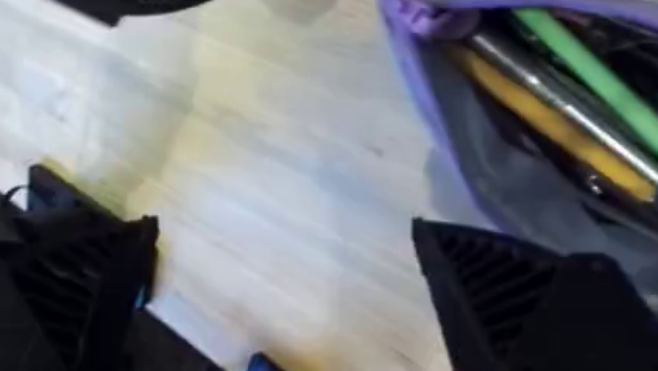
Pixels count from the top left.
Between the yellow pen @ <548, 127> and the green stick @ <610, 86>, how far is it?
3 cm
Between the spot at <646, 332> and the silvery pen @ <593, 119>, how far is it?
16 cm
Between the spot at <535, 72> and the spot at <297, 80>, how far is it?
17 cm
